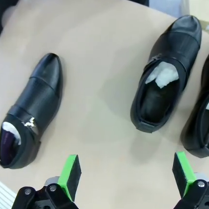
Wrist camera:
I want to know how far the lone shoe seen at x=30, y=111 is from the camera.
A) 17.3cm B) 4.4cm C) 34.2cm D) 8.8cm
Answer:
C) 34.2cm
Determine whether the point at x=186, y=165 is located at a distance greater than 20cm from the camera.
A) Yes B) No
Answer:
B) No
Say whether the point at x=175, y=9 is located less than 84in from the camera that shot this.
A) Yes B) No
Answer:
A) Yes
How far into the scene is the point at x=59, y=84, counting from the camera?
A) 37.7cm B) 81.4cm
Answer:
A) 37.7cm
